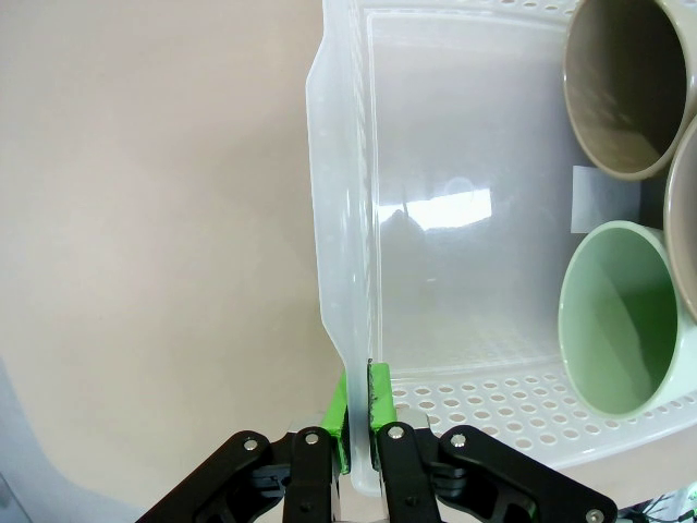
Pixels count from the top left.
Estimate how far the mint cup @ (615, 316) lies from the tan cup @ (631, 88) in the physical scene.
a) 23.4 centimetres b) 11.8 centimetres
b)
Estimate how far the spot at (579, 44) lies from the spot at (552, 362) in the physical scene.
a) 38.0 centimetres b) 8.9 centimetres c) 78.8 centimetres d) 18.3 centimetres
d)
Estimate how far the spot at (392, 357) lies from the spot at (187, 307) in the physical scene.
a) 25.7 centimetres b) 12.7 centimetres
b)
Estimate how far the spot at (163, 117) lies from the spot at (450, 341) in the physical scene.
a) 5.3 centimetres b) 21.3 centimetres c) 10.6 centimetres
b)
